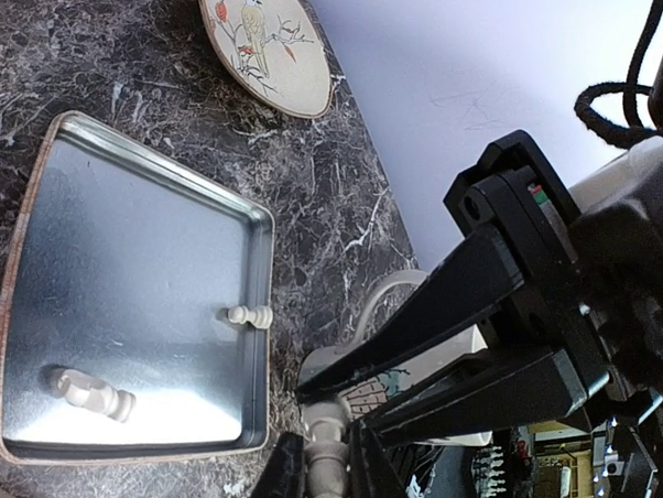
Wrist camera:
I want the one farther from the camera, the point at [303, 50] or the point at [107, 123]. the point at [303, 50]
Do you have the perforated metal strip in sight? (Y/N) N
Depth of the bird-painted plate from the viewer? (Unit: inches) around 12.8 inches
